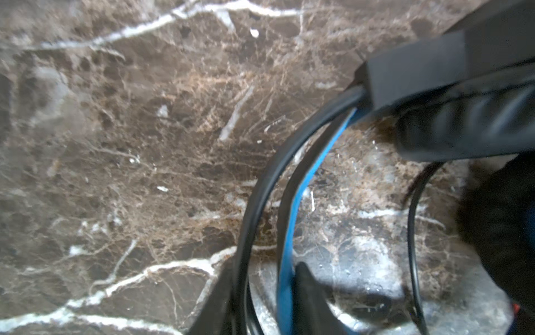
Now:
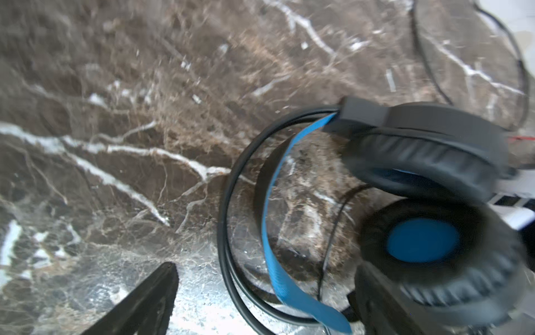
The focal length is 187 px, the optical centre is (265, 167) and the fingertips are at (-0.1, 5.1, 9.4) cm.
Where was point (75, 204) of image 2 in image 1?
out of view
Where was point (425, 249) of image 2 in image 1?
out of view
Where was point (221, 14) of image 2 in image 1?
[143, 75]
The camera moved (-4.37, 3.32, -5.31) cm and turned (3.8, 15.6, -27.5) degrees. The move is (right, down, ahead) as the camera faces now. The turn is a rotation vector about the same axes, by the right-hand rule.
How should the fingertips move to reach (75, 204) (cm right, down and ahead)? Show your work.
Same point in image 1: out of view, so can't triangulate
Depth ≈ 13.1 cm
Right of the camera = (x - centre x) · depth / focal length = (75 - 265) · 13.1 / 187 = -13.3 cm
Down from the camera = (y - centre y) · depth / focal length = (204 - 167) · 13.1 / 187 = 2.6 cm
From the fingertips = (right, down, depth) - fingertips = (-13.3, 2.6, 13.1) - (-0.1, 5.1, 9.4) = (-13.2, -2.5, 3.7) cm
Between the fingers? no
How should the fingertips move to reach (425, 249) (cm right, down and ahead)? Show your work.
Same point in image 1: out of view, so can't triangulate
Depth ≈ 14.8 cm
Right of the camera ≈ 12.7 cm
Down from the camera ≈ 6.1 cm
From the fingertips = (right, down, depth) - fingertips = (12.7, 6.1, 14.8) - (-0.1, 5.1, 9.4) = (12.8, 1.0, 5.4) cm
Between the fingers? no
